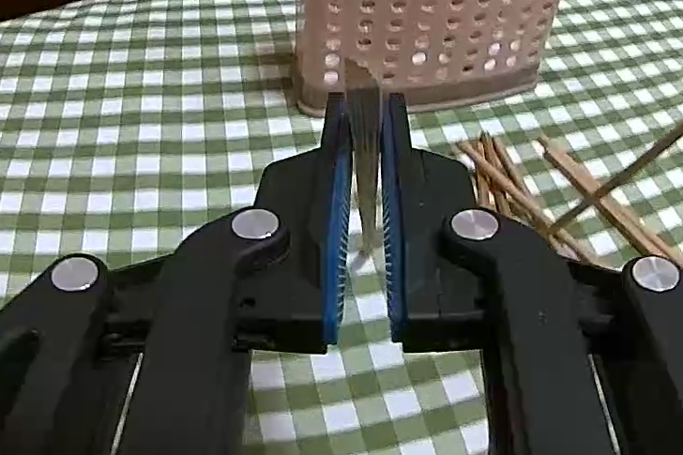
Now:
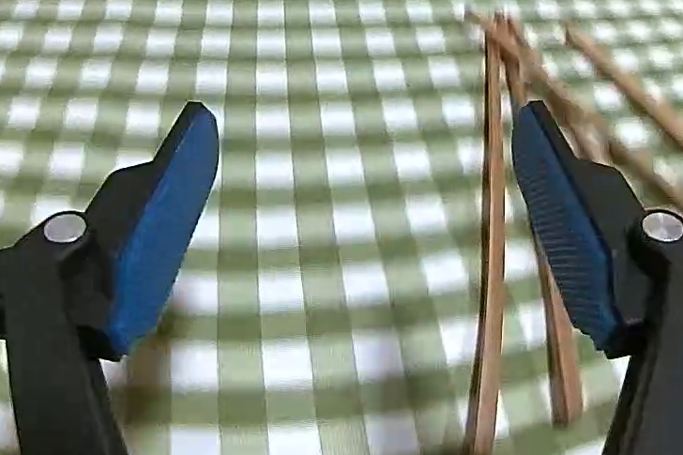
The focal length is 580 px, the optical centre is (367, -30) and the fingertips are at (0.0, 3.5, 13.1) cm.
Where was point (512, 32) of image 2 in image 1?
[497, 156]
